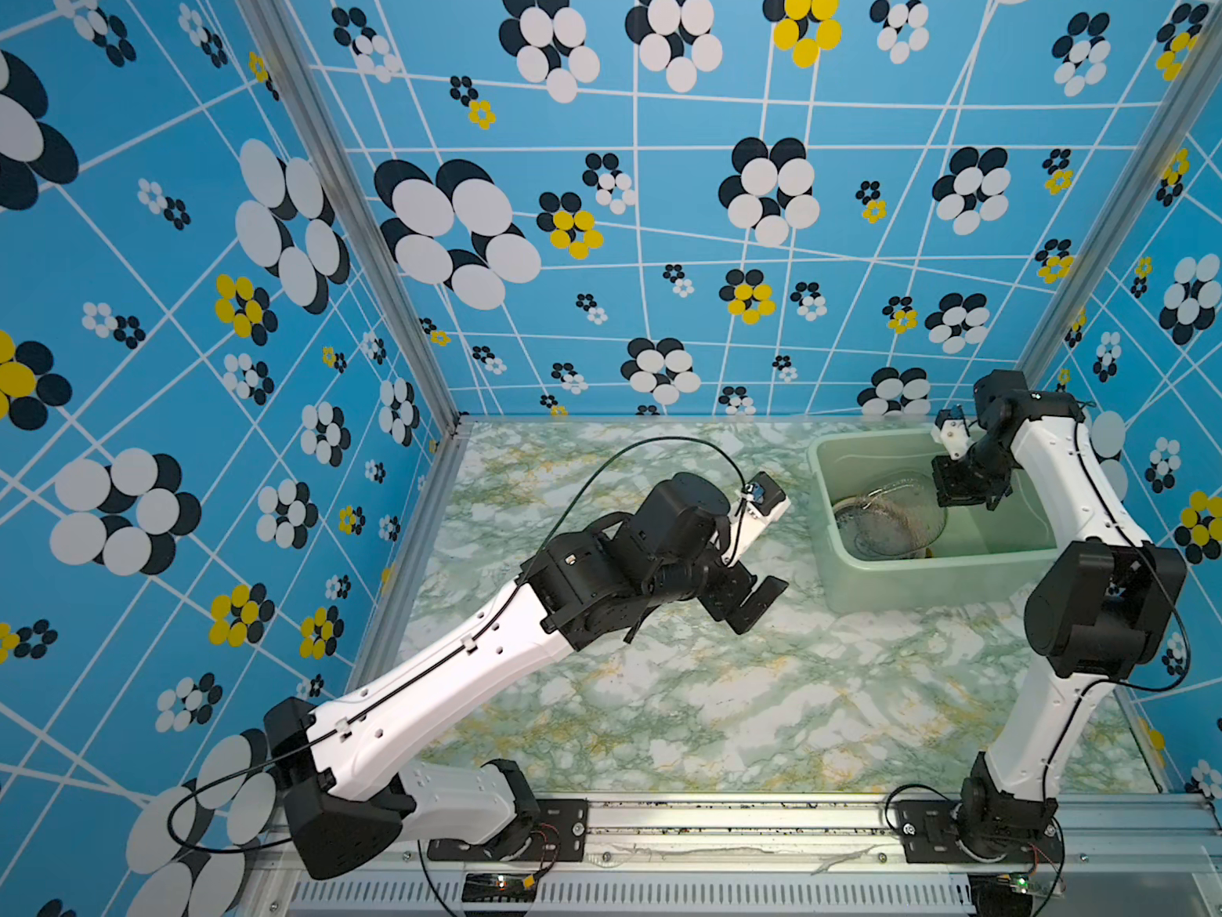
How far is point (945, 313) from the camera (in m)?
1.079
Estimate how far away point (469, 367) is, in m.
1.171
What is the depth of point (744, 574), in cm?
55.9
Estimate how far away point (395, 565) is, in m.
1.064
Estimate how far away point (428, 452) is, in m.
1.206
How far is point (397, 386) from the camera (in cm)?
107.3
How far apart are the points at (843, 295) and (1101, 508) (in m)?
0.624
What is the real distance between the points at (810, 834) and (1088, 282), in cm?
97.8
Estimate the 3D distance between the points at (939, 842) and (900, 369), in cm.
82.1
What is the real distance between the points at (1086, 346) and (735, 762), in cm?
91.3
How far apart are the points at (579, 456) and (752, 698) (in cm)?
57.6
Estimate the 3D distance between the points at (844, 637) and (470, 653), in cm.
66.2
